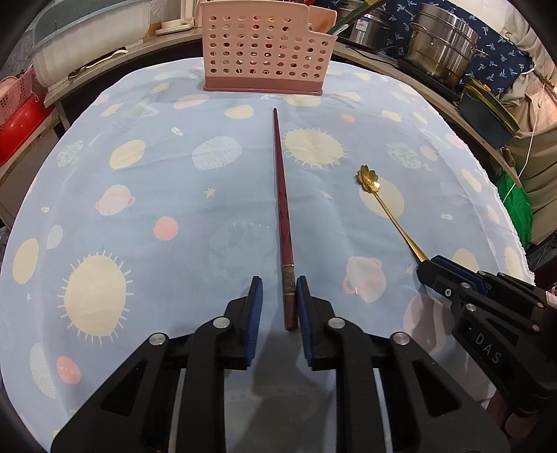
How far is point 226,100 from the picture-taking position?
24.4 centimetres

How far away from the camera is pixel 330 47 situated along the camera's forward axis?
215 millimetres

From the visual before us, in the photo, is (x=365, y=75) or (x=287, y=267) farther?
(x=365, y=75)

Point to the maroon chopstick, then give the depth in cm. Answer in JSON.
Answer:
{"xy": [283, 209], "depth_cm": 15.8}

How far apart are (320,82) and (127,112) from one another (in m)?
0.290

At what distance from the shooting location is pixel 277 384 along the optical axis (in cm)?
9.5

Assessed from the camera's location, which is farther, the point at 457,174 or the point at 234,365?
the point at 457,174

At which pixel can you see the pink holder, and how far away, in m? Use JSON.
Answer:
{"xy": [264, 52], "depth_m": 0.218}

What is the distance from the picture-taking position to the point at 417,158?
22.3cm

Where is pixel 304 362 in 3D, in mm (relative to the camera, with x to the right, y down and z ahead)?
(15, 78, 104)

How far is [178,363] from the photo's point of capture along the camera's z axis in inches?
2.45

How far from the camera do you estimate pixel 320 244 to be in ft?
0.483

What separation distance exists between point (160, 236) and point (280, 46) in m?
0.275

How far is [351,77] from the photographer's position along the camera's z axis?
0.344 m

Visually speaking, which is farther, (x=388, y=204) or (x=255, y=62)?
(x=255, y=62)

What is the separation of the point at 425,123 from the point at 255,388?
17.36 inches

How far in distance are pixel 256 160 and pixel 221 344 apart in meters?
0.154

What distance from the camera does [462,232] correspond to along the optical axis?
16.7cm

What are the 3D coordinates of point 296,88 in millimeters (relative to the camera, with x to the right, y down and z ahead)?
(26, -207, 274)
